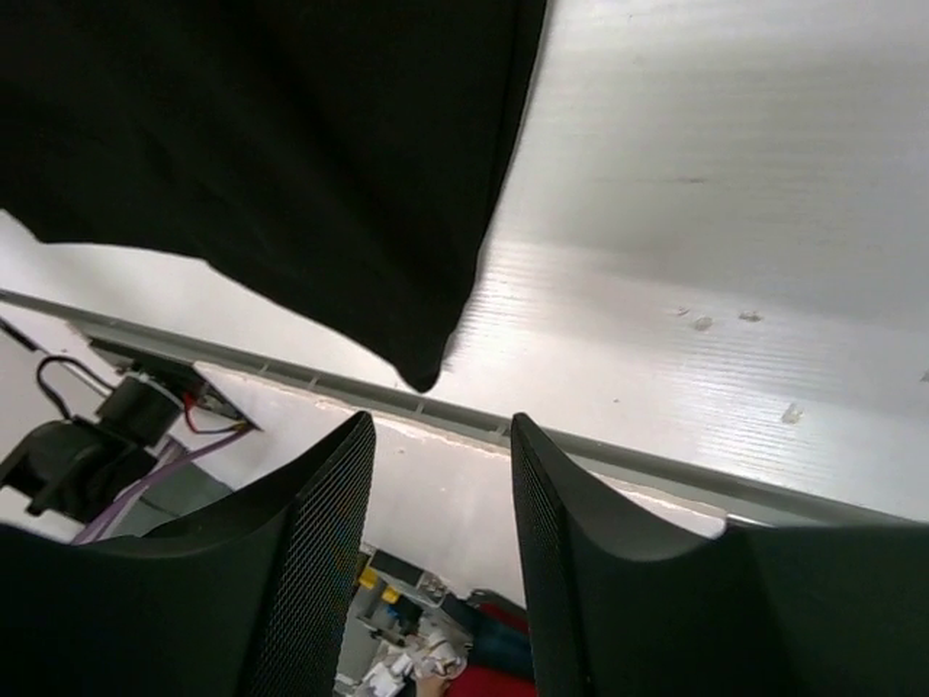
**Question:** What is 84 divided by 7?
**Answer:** 84 divided by 7 is 12.

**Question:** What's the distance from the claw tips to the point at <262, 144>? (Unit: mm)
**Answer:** about 128 millimetres

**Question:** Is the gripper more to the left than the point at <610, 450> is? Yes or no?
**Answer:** yes

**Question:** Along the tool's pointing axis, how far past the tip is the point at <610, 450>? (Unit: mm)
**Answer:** about 63 millimetres

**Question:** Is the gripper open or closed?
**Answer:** The gripper is open, with a gap between its two fingers.

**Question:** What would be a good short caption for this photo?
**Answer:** Black fabric on a white tabletop

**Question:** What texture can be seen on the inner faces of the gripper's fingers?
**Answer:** Fine ridges

